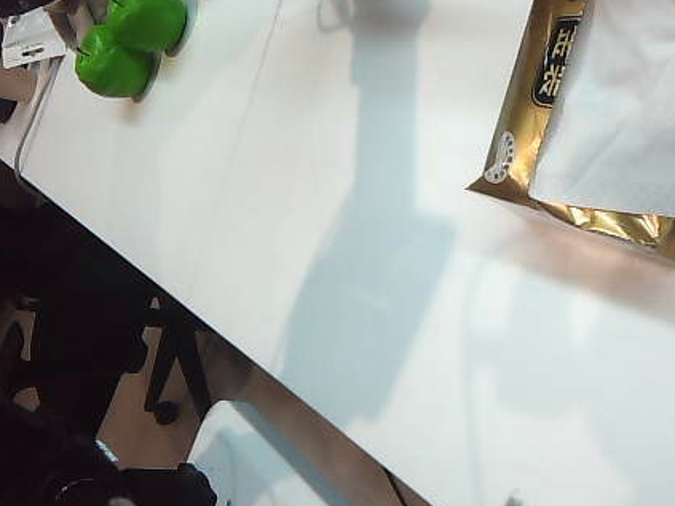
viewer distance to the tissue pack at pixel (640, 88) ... 278 mm
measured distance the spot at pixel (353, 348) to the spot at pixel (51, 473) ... 212 mm
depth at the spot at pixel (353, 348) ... 482 mm
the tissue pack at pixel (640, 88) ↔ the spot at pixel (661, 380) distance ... 127 mm
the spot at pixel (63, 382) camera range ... 1790 mm
